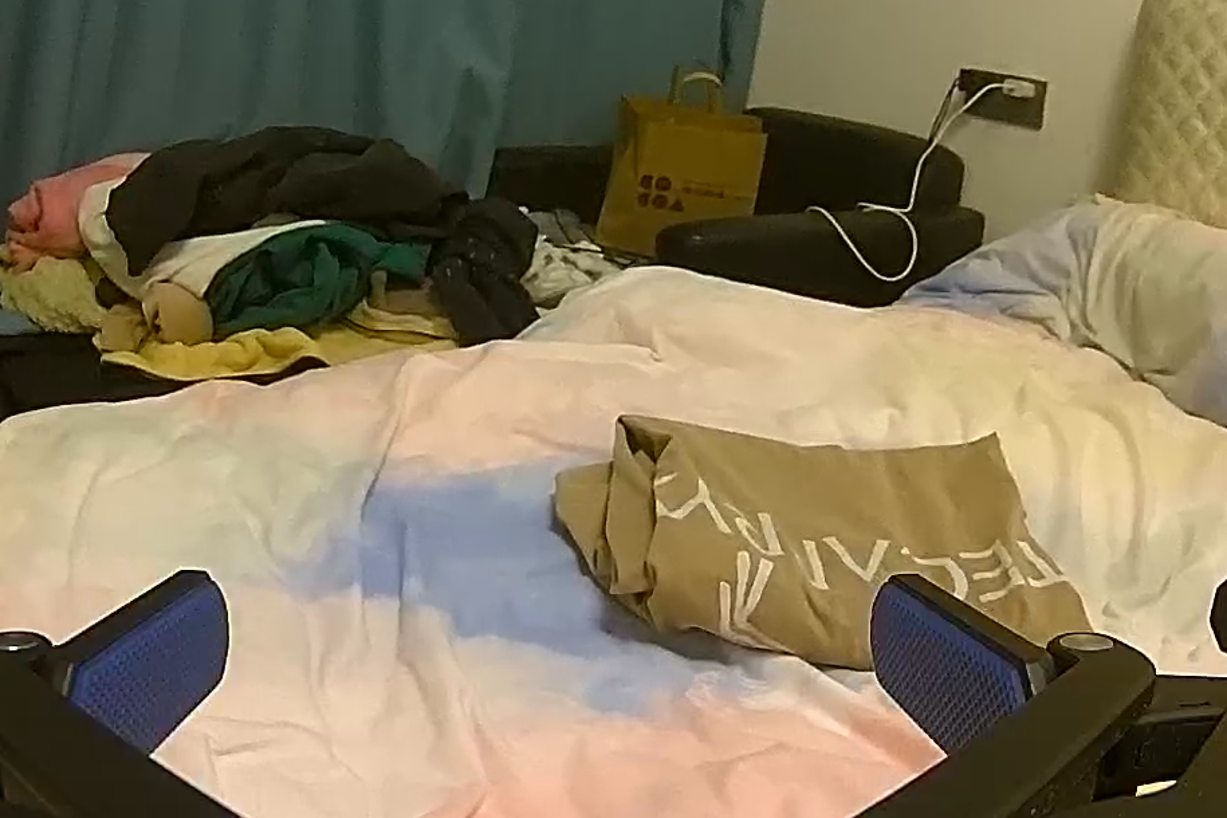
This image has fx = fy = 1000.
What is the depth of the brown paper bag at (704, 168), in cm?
185.7
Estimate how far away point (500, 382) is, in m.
0.678
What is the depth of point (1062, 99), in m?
1.549
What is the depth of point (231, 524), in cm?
48.2
